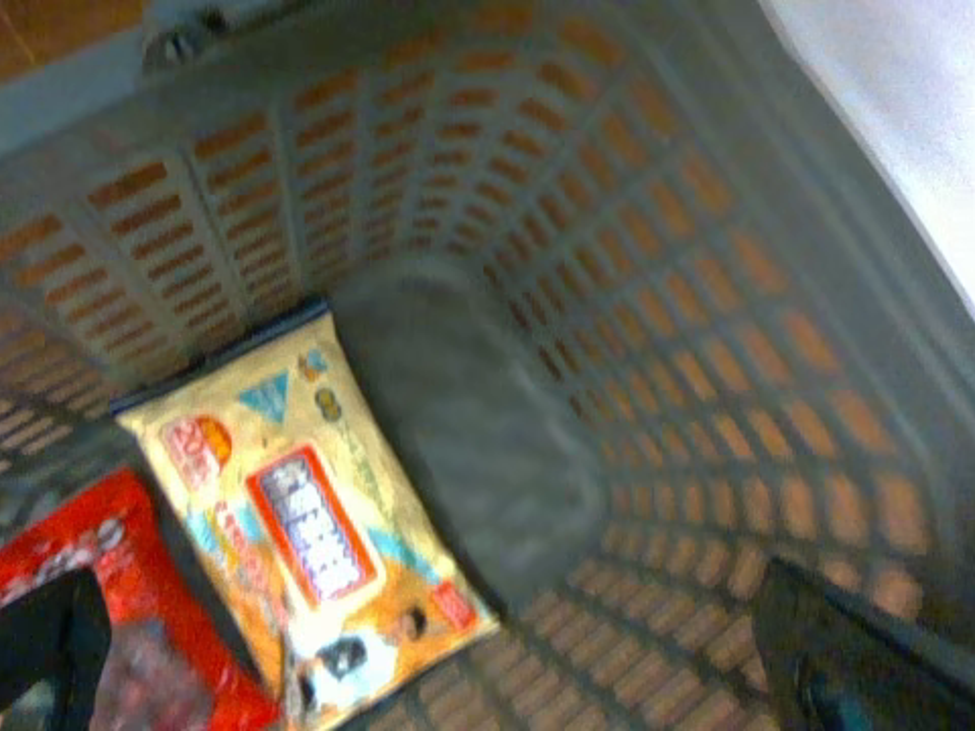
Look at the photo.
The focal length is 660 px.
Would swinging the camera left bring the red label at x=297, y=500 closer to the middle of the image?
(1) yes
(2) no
1
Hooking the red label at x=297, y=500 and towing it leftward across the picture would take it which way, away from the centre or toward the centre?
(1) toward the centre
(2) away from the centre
2
